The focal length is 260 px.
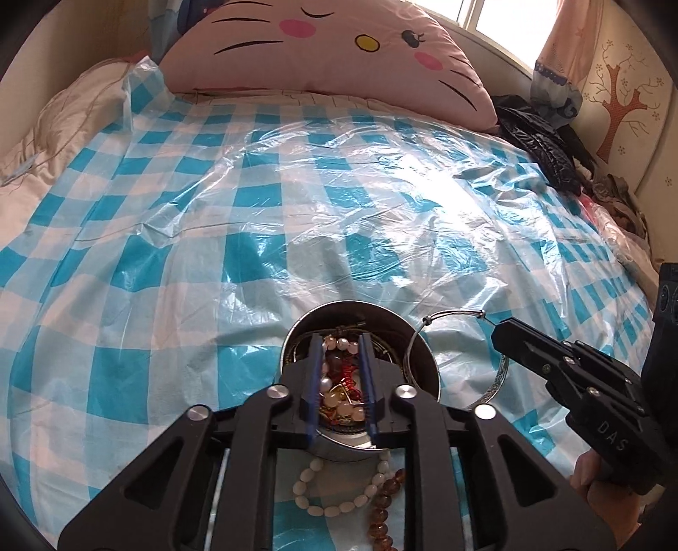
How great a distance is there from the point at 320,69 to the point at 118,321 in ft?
2.411

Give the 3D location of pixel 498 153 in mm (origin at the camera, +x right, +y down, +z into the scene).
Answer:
(490, -371, 616)

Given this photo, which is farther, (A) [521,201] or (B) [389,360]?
(A) [521,201]

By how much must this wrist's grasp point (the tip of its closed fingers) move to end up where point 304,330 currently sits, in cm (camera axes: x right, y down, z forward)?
(-1.9, -0.2, 2.6)

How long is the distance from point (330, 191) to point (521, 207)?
400mm

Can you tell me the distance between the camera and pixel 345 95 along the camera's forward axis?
2.028 feet

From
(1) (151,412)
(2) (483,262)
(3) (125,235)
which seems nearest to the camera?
(1) (151,412)

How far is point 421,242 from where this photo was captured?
0.283 m

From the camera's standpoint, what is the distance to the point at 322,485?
0.125 meters

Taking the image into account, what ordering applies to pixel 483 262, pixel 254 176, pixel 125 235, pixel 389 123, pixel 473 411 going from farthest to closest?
pixel 389 123, pixel 254 176, pixel 483 262, pixel 125 235, pixel 473 411

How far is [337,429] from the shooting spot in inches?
4.80

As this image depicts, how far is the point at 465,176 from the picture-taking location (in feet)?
1.612

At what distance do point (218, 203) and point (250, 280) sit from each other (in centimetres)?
12.6

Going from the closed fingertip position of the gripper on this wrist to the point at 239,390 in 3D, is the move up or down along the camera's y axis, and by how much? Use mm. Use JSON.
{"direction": "down", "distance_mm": 38}

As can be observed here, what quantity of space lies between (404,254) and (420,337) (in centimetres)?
11.9

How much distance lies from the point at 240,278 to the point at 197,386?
0.305 feet

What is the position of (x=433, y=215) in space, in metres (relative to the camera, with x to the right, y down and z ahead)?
(0.131, -0.082, 0.329)

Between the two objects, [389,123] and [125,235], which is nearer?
[125,235]

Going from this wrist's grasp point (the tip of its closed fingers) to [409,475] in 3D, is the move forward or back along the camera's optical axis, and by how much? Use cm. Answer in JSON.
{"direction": "back", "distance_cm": 8.0}

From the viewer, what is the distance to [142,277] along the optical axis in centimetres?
18.2

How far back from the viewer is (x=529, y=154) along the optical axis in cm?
64.7

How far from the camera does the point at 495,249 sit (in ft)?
0.930

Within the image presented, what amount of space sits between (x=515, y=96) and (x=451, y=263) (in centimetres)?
113.3

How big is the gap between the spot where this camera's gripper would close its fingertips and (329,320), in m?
0.042

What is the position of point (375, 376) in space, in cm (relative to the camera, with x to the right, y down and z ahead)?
(1.4, 3.6, 8.8)

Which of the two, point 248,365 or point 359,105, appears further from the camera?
point 359,105

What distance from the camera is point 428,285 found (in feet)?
0.798
